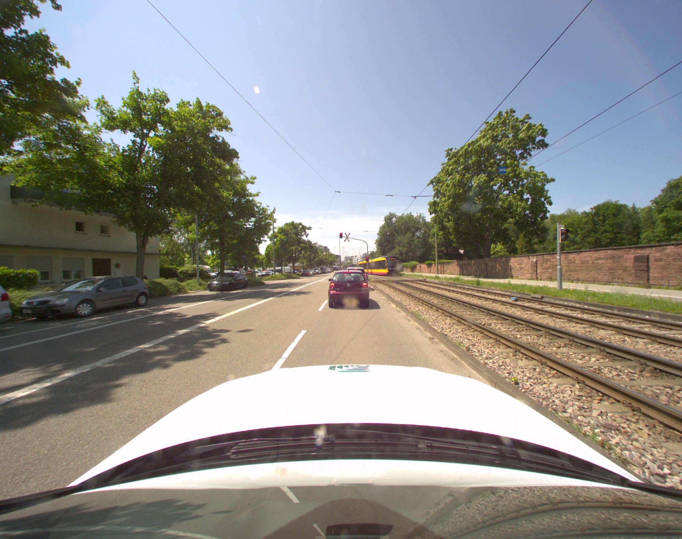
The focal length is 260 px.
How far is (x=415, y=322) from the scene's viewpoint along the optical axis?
7189 millimetres

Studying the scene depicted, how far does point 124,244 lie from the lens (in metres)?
22.2

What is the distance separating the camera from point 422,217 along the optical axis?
75338 millimetres

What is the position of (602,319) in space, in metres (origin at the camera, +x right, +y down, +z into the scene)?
(7.40, 1.45, 7.35)

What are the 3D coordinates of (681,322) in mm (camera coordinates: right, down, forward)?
(8582, 1364, 6533)

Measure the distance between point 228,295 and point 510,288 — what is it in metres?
17.1

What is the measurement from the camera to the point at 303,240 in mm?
54185

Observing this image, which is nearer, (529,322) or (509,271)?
(529,322)

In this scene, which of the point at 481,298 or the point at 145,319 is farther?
the point at 481,298

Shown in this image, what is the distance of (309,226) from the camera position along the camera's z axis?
190 ft

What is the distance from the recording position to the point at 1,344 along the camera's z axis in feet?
19.4

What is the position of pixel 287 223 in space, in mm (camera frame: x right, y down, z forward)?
(-13251, -10157, 58488)

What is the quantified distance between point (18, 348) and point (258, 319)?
488 centimetres

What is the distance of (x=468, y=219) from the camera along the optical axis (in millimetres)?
24858

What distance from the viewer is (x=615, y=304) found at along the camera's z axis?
833cm

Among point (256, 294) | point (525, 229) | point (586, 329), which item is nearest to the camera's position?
point (586, 329)

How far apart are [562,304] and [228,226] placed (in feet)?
79.9

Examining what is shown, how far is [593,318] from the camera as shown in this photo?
747 cm

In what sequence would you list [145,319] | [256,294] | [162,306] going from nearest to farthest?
[145,319], [162,306], [256,294]

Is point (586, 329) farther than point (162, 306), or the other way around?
point (162, 306)

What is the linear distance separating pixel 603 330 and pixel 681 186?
194 ft

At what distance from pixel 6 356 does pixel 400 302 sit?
422 inches

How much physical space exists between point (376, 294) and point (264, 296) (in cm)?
651
